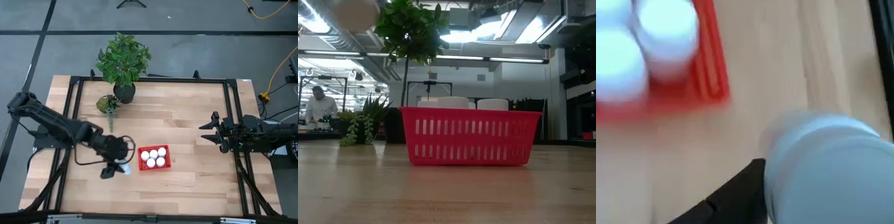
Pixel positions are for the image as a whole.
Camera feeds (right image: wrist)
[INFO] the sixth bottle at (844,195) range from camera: 74 mm
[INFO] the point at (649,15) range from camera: 211 mm
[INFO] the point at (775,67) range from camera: 308 mm
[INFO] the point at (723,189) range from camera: 81 mm
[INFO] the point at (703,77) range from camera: 240 mm
